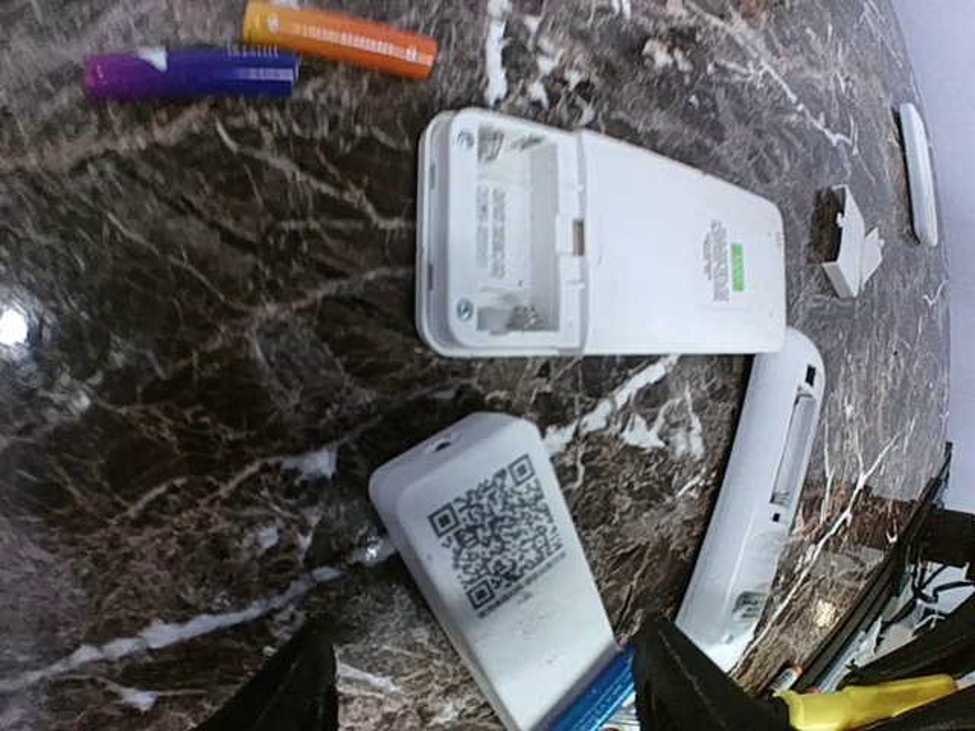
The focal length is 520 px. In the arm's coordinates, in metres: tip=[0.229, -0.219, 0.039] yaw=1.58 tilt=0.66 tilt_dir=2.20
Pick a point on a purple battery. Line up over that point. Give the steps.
Purple battery: at (150, 72)
Going straight down, the gripper lands at: (466, 627)
Offset right in the image ≈ -0.059 m
Offset up in the image ≈ 0.111 m
Image right, in the arm's axes = (cos(yaw), sin(yaw)) = (cos(1.58), sin(1.58)) = (-0.009, 1.000)
Image up, in the arm's axes = (-sin(yaw), cos(yaw)) = (-1.000, -0.009)
Move = offset right * image right + offset up * image up = -0.059 * (-0.009, 1.000) + 0.111 * (-1.000, -0.009) = (-0.110, -0.060) m
Target = tip + move = (0.229, -0.219) + (-0.110, -0.060) = (0.119, -0.279) m
Distance to move = sqrt((-0.110)^2 + (-0.060)^2) = 0.125 m
Lined up before the move (within 0.02 m)? 0.125 >= 0.02, so no
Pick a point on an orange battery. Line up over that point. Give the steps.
Orange battery: at (337, 37)
Going straight down, the gripper lands at: (466, 627)
Offset right in the image ≈ -0.022 m
Offset up in the image ≈ 0.123 m
Image right, in the arm's axes = (cos(yaw), sin(yaw)) = (cos(1.58), sin(1.58)) = (-0.009, 1.000)
Image up, in the arm's axes = (-sin(yaw), cos(yaw)) = (-1.000, -0.009)
Move = offset right * image right + offset up * image up = -0.022 * (-0.009, 1.000) + 0.123 * (-1.000, -0.009) = (-0.123, -0.023) m
Target = tip + move = (0.229, -0.219) + (-0.123, -0.023) = (0.106, -0.242) m
Distance to move = sqrt((-0.123)^2 + (-0.023)^2) = 0.125 m
Lined up before the move (within 0.02 m)? 0.125 >= 0.02, so no
